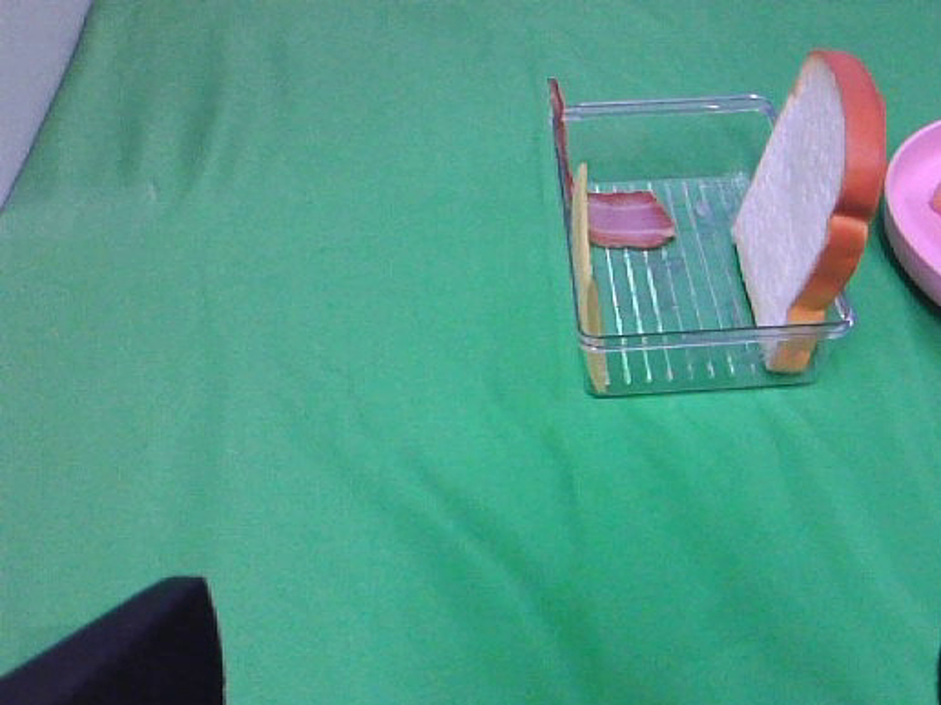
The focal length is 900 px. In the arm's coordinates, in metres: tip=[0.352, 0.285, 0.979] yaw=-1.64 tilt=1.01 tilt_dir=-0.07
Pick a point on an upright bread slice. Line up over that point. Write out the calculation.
Upright bread slice: pixel (812, 183)
Spot straight below the gripper: below the image
Offset right in the image ≈ 0.112 m
Offset up in the image ≈ 0.285 m
Image right, in the arm's axes = (cos(yaw), sin(yaw)) = (cos(-1.64), sin(-1.64)) = (-0.069, -0.998)
Image up, in the arm's axes = (-sin(yaw), cos(yaw)) = (0.998, -0.069)
Move = offset right × image right + offset up × image up = 0.112 × (-0.069, -0.998) + 0.285 × (0.998, -0.069) = (0.277, -0.131) m
Target = tip + move = (0.352, 0.285) + (0.277, -0.131) = (0.629, 0.154) m
Distance to move = √(0.277² + (-0.131)²) = 0.306 m
Already lined up (within 0.02 m)? 0.306 ≥ 0.02, so no
